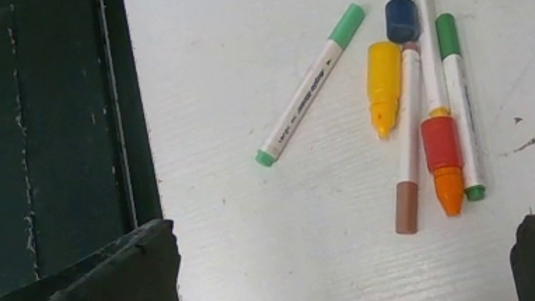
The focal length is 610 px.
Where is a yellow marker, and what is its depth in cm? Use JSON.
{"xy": [384, 86], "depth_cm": 37.9}
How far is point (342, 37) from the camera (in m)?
0.404
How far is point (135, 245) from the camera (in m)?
0.121
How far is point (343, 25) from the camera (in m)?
0.405
